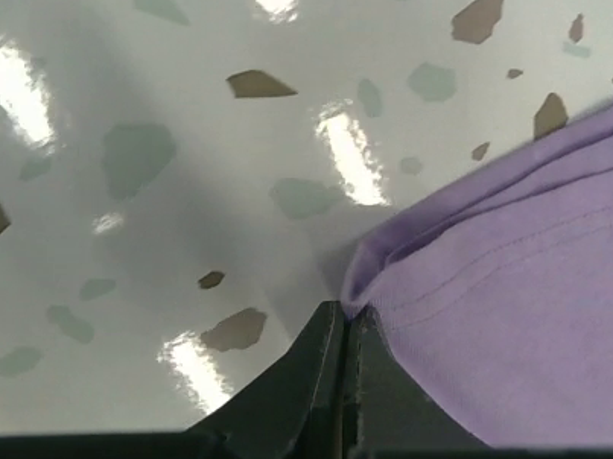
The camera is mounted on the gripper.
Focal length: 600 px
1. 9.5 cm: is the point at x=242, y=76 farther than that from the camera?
yes
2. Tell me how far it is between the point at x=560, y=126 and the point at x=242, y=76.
10.2 cm
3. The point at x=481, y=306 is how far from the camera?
19.0 cm
